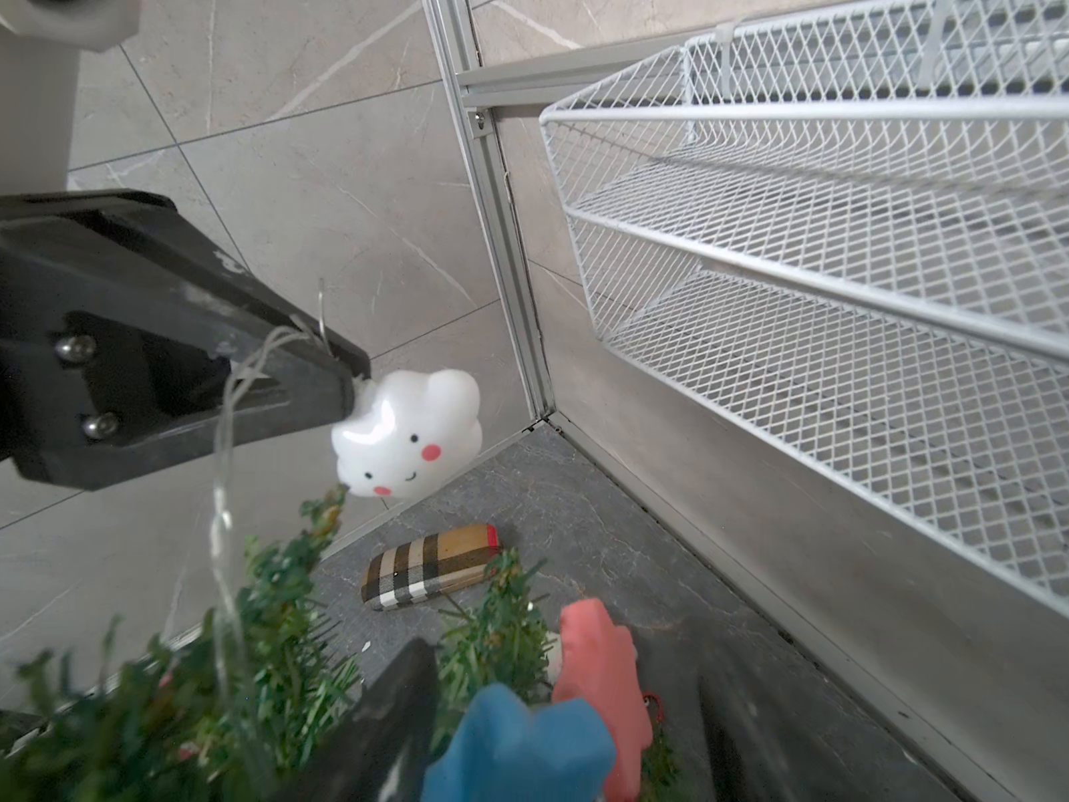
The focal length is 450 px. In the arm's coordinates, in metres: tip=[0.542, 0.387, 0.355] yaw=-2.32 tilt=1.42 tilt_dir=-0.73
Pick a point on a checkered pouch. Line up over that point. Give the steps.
Checkered pouch: at (439, 563)
Where the gripper would land: (594, 735)
Offset right in the image ≈ -0.189 m
Offset up in the image ≈ 0.254 m
Image right, in the arm's axes = (cos(yaw), sin(yaw)) = (cos(-2.32), sin(-2.32)) = (-0.681, -0.732)
Image up, in the arm's axes = (-sin(yaw), cos(yaw)) = (0.732, -0.681)
Move = offset right × image right + offset up × image up = -0.189 × (-0.681, -0.732) + 0.254 × (0.732, -0.681) = (0.315, -0.035) m
New position = tip + move = (0.542, 0.387) + (0.315, -0.035) = (0.857, 0.352) m
Distance to move = √(0.315² + (-0.035)²) = 0.317 m
Lined up before moving (within 0.02 m)? 0.317 ≥ 0.02, so no
